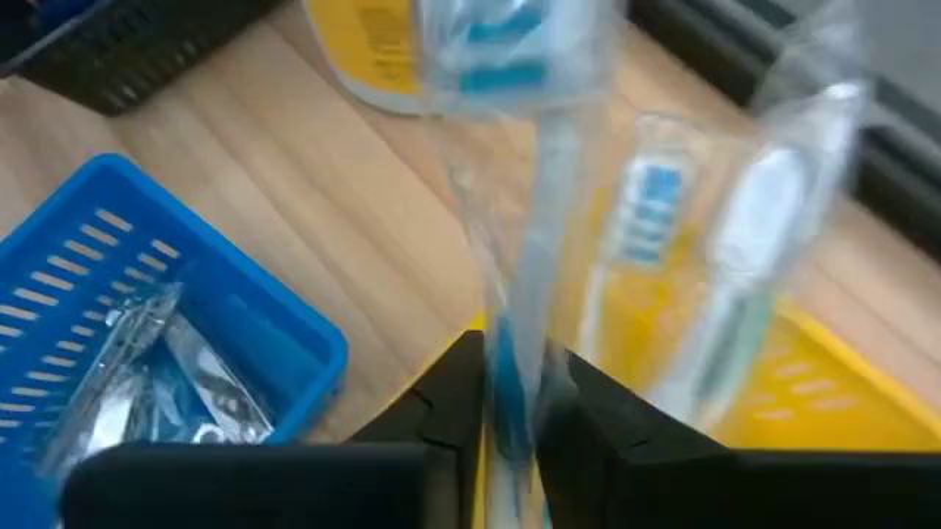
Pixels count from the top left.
gripper to the blue tray at (112, 237): go left or go right? left
How far ahead of the fingertips, along the approach axis, is the blue tray at (112, 237), in centimetres? Leave out the unit. 6.8
The blue tray at (112, 237): how far above or below the gripper axis, as the wrist camera sees it, in centimetres? Leave out the unit. Positive means down. -0.6
